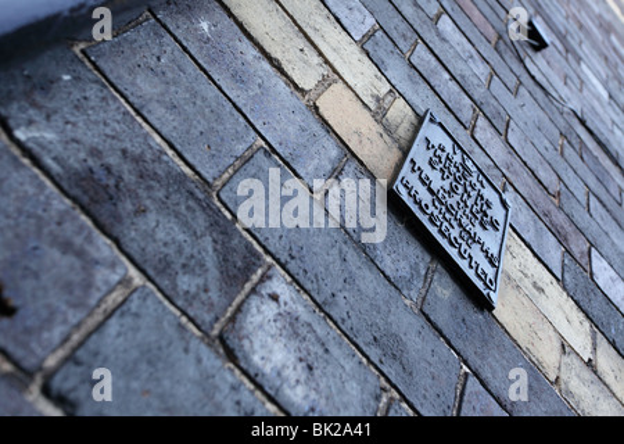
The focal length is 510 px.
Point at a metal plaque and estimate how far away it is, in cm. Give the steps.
Pixel: (456, 206)
Edge pixels: (419, 131), (495, 305)
Apparent size = √((495 - 419)² + (305 - 131)²) = 190 px
Real size ≈ 16.5 cm
Depth = focal length · real size / apparent size = 510 · 16.5 / 190 = 44.3 cm
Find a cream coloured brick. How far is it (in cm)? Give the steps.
Pixel: (548, 296)
Edge pixels: (508, 236), (591, 357)
Apparent size = √((591 - 508)² + (357 - 236)²) = 147 px
Real size ≈ 13.9 cm
Depth = focal length · real size / apparent size = 510 · 13.9 / 147 = 48.2 cm
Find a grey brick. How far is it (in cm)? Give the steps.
Pixel: (359, 300)
Edge pixels: (237, 172), (451, 405)
Apparent size = √((451 - 237)² + (405 - 172)²) = 316 px
Real size ≈ 22.0 cm
Depth = focal length · real size / apparent size = 510 · 22.0 / 316 = 35.5 cm
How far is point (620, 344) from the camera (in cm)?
53.1
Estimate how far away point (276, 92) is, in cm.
39.2
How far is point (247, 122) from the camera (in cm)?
36.5
